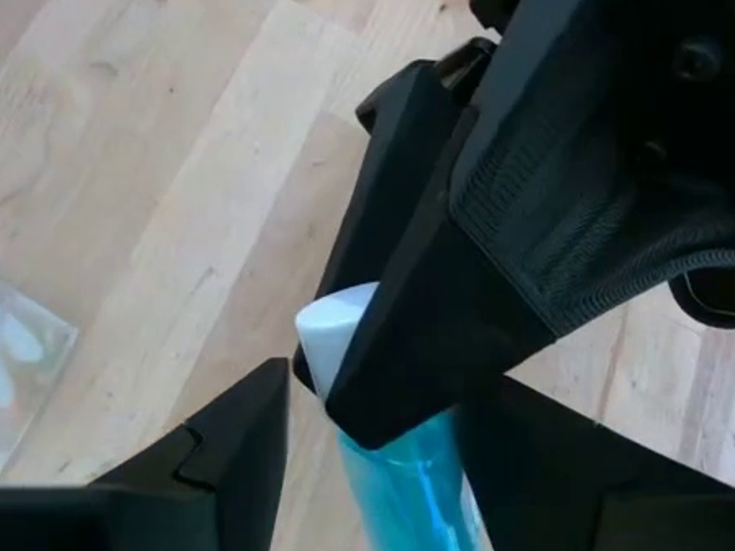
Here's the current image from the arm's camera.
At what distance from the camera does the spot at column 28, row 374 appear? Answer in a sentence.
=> The distance from the camera to the spot at column 28, row 374 is 8.0 inches.
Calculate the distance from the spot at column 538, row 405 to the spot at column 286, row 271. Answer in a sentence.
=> The segment joining the spot at column 538, row 405 and the spot at column 286, row 271 has a length of 6.8 inches.
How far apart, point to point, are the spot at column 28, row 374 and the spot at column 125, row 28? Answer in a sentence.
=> Going straight from the spot at column 28, row 374 to the spot at column 125, row 28 covers 6.6 inches.
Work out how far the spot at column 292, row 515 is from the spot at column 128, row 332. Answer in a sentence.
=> As the crow flies, the spot at column 292, row 515 to the spot at column 128, row 332 is 4.1 inches.
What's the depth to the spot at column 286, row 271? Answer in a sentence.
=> The distance between the lens and the spot at column 286, row 271 is 9.6 inches.
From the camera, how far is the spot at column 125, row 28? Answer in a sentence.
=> From the viewpoint of this photo, the spot at column 125, row 28 is 9.7 inches away.
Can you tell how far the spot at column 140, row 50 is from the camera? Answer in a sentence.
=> The spot at column 140, row 50 lies at roughly 9.7 inches from the camera.
